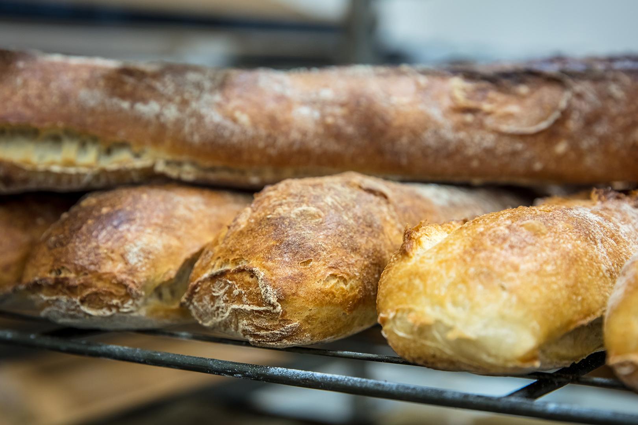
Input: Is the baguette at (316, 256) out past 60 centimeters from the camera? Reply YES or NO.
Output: NO
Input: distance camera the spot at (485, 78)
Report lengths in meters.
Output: 0.424 meters
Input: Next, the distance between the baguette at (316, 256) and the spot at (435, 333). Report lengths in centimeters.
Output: 6.0 centimeters
